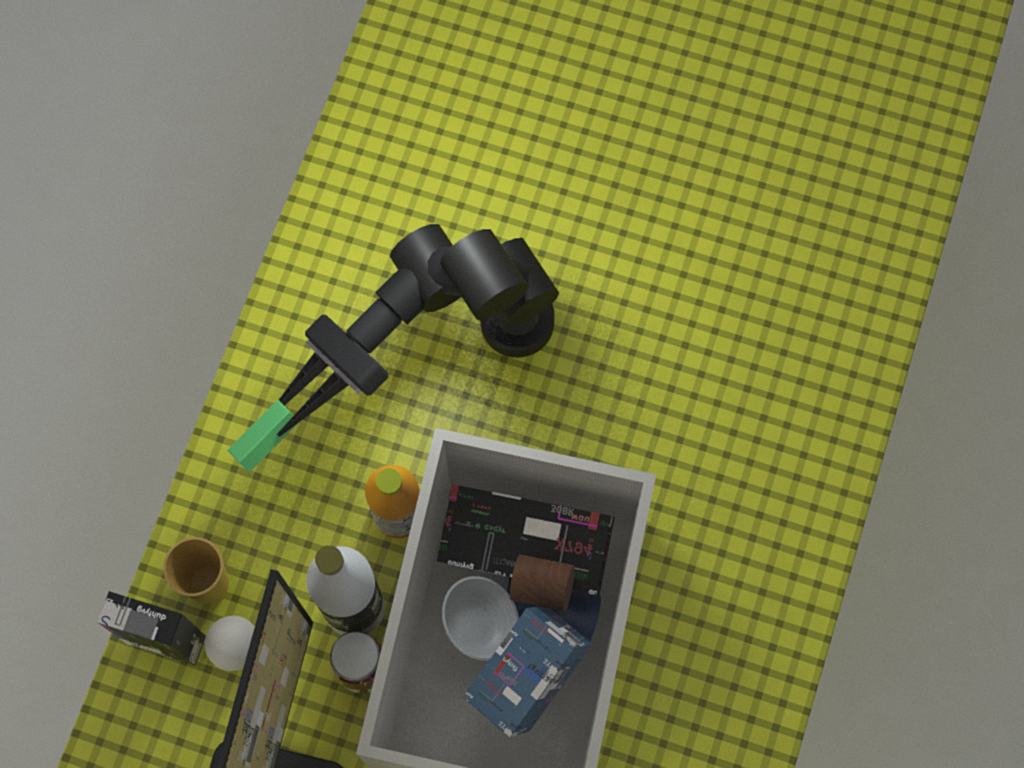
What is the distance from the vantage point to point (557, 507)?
2.100 meters

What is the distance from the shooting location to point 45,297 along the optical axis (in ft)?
10.336

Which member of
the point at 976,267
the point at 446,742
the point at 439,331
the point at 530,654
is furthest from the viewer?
the point at 976,267

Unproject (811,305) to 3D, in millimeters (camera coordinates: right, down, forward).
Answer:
(392, -103, 2335)

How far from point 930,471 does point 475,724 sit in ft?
3.881

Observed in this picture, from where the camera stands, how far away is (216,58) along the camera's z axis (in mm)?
3286

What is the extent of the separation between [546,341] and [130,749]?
2.384 ft

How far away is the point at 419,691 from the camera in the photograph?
2.189 metres

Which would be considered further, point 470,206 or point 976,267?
point 976,267

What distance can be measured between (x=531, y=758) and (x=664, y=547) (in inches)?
12.22

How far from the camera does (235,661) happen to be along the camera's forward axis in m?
2.151

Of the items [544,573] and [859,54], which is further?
[859,54]

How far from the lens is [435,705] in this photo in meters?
2.184

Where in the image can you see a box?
[523,531]

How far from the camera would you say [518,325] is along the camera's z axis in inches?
88.72

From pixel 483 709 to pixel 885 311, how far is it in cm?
76.2

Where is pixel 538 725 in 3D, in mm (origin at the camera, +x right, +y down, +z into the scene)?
(32, 417, 2175)

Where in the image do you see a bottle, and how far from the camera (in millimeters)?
[392, 499], 2113 millimeters

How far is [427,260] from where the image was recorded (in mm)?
2130
